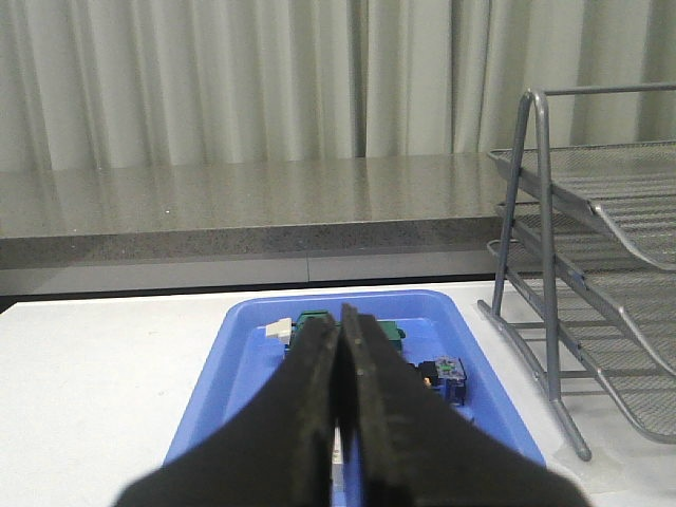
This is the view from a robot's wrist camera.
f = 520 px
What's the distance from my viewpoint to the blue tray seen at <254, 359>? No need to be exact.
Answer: Approximately 0.55 m
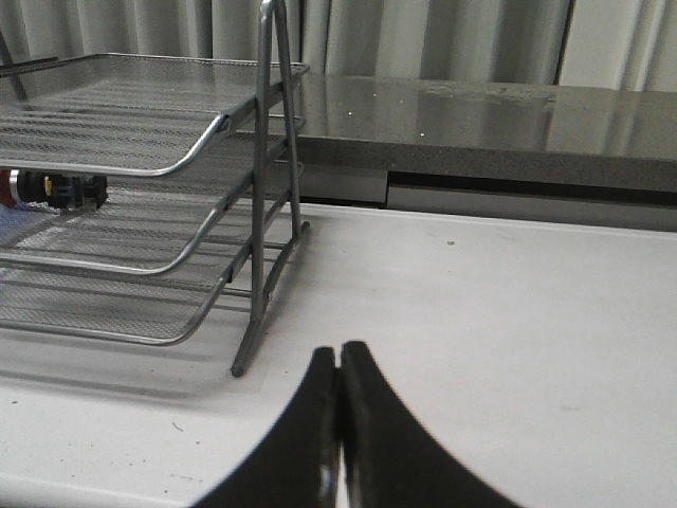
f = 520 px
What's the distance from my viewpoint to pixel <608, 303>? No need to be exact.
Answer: Approximately 0.51 m
